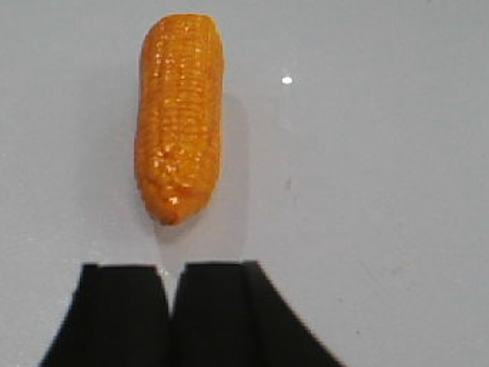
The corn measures 4cm across.
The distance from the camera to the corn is 31cm.
